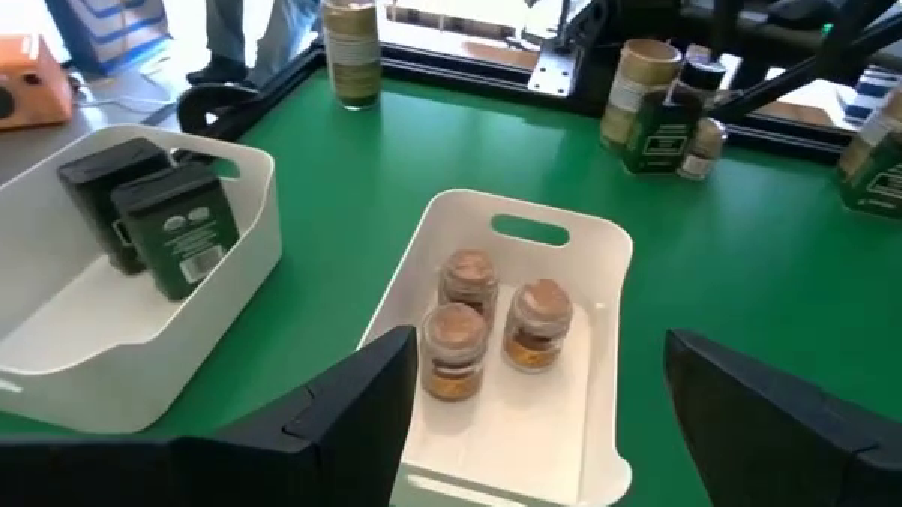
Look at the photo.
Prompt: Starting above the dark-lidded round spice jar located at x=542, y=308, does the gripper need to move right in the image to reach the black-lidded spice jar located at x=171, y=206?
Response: No

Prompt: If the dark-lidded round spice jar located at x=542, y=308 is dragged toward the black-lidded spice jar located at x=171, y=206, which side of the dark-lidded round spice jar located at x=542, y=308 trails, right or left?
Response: Right

